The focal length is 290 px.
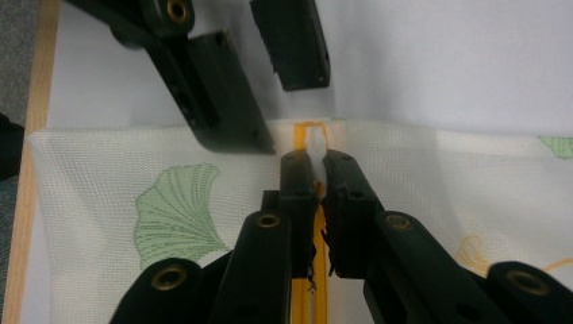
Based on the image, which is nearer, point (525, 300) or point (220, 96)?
point (525, 300)

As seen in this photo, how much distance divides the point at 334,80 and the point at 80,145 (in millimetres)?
125

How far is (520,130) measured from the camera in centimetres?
16.5

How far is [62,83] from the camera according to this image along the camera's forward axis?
5.75 inches

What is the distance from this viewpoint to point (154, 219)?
0.12 meters

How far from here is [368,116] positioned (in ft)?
0.52

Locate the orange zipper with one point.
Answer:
(311, 297)

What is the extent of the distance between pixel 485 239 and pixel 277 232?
12.0cm

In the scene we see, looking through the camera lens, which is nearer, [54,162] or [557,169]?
[54,162]

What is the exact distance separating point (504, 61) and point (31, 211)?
0.847ft

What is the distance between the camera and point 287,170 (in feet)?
0.29

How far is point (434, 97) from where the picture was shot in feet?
0.54

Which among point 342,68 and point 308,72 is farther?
point 342,68

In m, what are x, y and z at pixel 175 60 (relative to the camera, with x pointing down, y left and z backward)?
(-0.027, 0.030, -0.078)

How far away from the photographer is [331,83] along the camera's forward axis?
160 mm

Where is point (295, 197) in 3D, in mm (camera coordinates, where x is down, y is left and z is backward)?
(9, -2, -74)

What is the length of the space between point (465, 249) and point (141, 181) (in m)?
0.15

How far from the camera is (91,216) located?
121 mm
